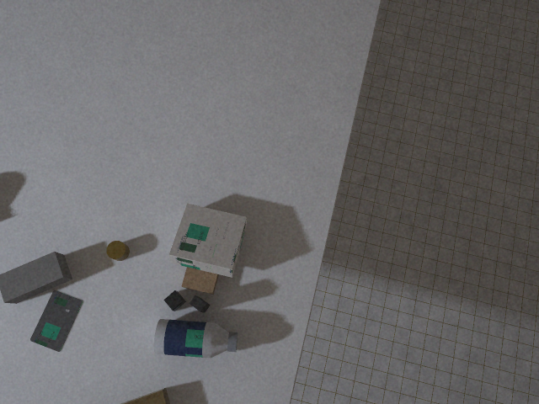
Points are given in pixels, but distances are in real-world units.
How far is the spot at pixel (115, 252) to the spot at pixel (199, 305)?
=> 17 cm
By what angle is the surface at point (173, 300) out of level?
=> 1°
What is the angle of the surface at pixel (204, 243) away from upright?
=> 76°
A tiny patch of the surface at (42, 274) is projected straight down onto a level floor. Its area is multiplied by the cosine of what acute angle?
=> 0°
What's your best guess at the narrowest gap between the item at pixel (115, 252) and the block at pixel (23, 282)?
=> 7 cm
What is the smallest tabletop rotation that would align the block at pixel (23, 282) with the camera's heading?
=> 62°
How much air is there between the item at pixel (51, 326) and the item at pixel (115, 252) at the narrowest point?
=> 8 cm
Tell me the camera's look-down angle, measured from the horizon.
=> 75°
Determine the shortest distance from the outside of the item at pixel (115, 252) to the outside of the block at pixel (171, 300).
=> 10 cm
